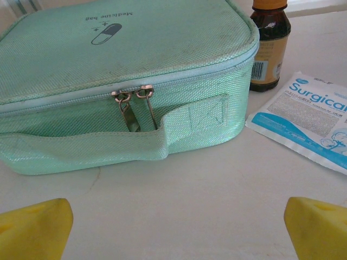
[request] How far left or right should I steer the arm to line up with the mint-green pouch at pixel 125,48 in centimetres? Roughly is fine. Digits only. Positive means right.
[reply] -4
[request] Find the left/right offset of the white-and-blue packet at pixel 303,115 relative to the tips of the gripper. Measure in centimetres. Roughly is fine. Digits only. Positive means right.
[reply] 12
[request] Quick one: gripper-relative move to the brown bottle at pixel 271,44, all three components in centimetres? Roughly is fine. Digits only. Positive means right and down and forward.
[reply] [9, -6, 15]
